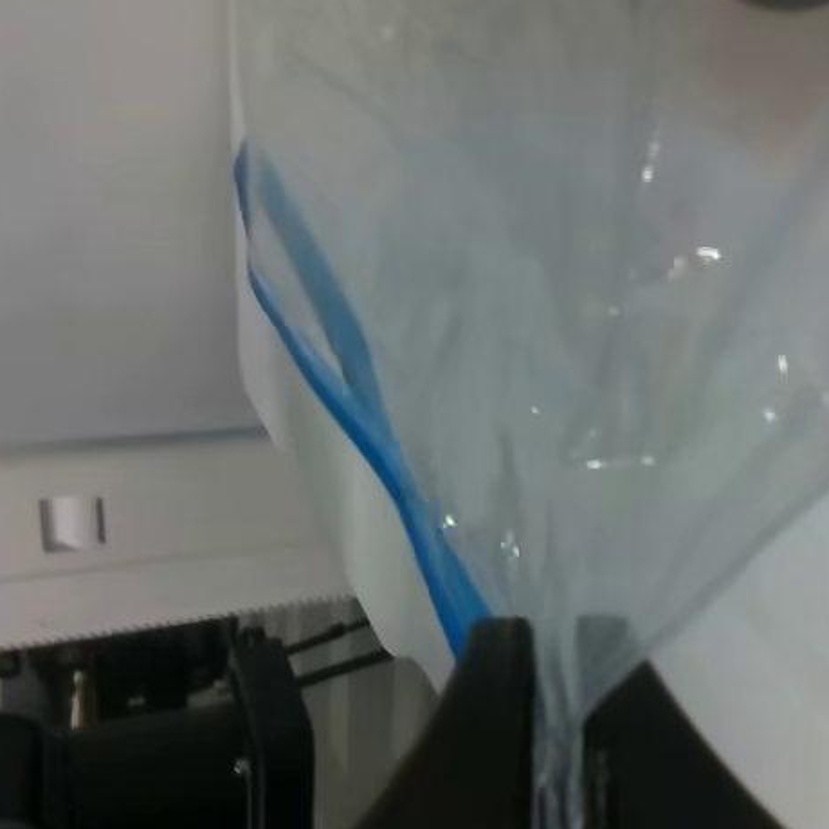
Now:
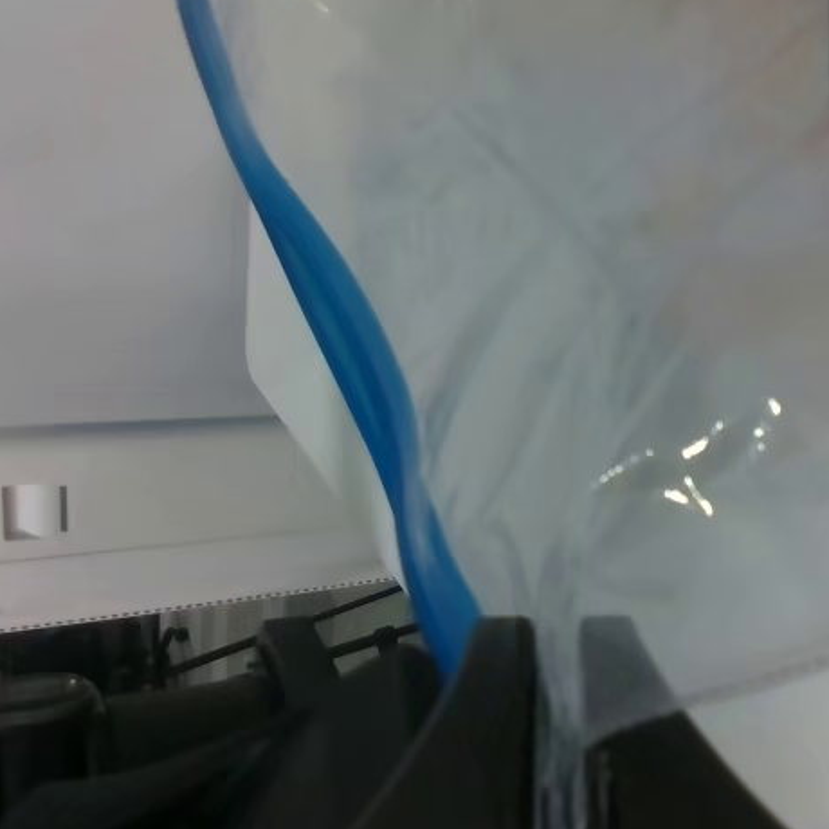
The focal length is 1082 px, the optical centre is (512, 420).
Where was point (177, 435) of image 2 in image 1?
[208, 444]
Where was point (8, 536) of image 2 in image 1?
[47, 548]
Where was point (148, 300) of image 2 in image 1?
[142, 313]
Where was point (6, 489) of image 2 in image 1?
[43, 502]
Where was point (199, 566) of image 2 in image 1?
[237, 574]
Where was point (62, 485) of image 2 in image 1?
[97, 497]
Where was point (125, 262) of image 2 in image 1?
[115, 276]
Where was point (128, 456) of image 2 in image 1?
[161, 467]
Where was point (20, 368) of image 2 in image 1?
[20, 386]
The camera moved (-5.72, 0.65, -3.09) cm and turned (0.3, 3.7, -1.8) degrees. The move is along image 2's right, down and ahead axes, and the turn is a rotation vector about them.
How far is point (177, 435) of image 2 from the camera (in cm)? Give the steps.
In image 1: (208, 444)
Lens distortion: small
With the camera's turn undone = (208, 444) rotated by (-0.3, -3.7, 1.8) degrees = (130, 439)
Disparity in x = 130 - 177 = -47 px
Pixels from centre = 130 - 512 = -382 px
Depth = (focal length · move right - pixels from centre · move ahead) / disparity = (1082 · (-5.72) - (-382) · (-3.09)) / (-47) = (-6189.04 - 1180.38) / (-47) = -7369.42 / (-47) = 156.8 cm
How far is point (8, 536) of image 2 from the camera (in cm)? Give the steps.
In image 1: (47, 548)
Lens distortion: small
With the camera's turn undone = (47, 548) rotated by (-0.3, -3.7, 1.8) degrees = (-43, 542)
Disparity in x = -43 - 8 = -51 px
Pixels from centre = -43 - 512 = -555 px
Depth = (focal length · move right - pixels from centre · move ahead) / disparity = (1082 · (-5.72) - (-555) · (-3.09)) / (-51) = (-6189.04 - 1714.95) / (-51) = -7903.99 / (-51) = 155.0 cm
